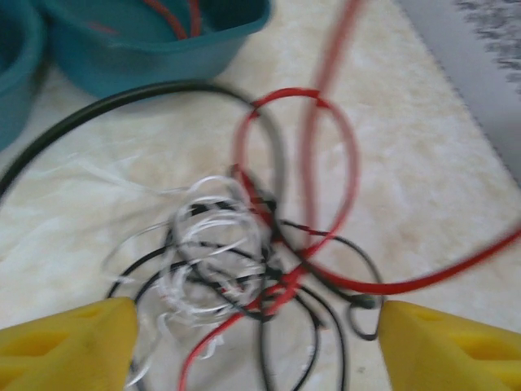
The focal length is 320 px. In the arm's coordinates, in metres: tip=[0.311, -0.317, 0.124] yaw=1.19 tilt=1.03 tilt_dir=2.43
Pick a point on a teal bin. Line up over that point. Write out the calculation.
Teal bin: pixel (115, 46)
Spot straight below the gripper: (166, 339)
Error right in the picture ≈ -0.061 m
Error up in the picture ≈ 0.124 m
Picture right, in the arm's axes = (cos(yaw), sin(yaw)) = (cos(1.19), sin(1.19)) = (0.372, 0.928)
Picture up, in the arm's axes = (-sin(yaw), cos(yaw)) = (-0.928, 0.372)
Move = error right · picture right + error up · picture up = -0.061 · (0.372, 0.928) + 0.124 · (-0.928, 0.372) = (-0.138, -0.010) m
New position = tip + move = (0.311, -0.317) + (-0.138, -0.010) = (0.173, -0.327) m
Distance to move = √((-0.138)² + (-0.010)²) = 0.138 m
Already lined up (within 0.02 m)? 0.138 ≥ 0.02, so no
